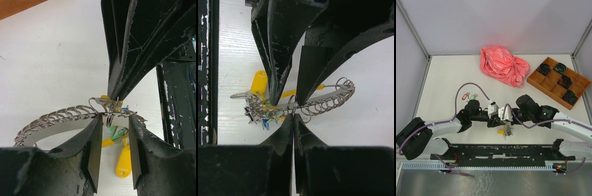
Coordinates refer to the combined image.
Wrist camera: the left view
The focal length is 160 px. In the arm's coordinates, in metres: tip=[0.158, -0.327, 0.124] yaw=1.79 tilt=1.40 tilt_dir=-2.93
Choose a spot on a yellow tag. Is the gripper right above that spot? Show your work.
Yellow tag: pixel (123, 161)
Going straight down, the gripper lands at: (115, 118)
Offset right in the picture ≈ 0.017 m
Offset up in the picture ≈ -0.024 m
Picture right, in the arm's axes = (cos(yaw), sin(yaw)) = (cos(1.79), sin(1.79)) = (-0.217, 0.976)
Picture up, in the arm's axes = (-sin(yaw), cos(yaw)) = (-0.976, -0.217)
Move = offset right · picture right + offset up · picture up = 0.017 · (-0.217, 0.976) + (-0.024) · (-0.976, -0.217) = (0.020, 0.022) m
New position = tip + move = (0.158, -0.327) + (0.020, 0.022) = (0.178, -0.305) m
Distance to move = √(0.020² + 0.022²) = 0.030 m
Lined up (within 0.02 m)? 0.030 ≥ 0.02, so no
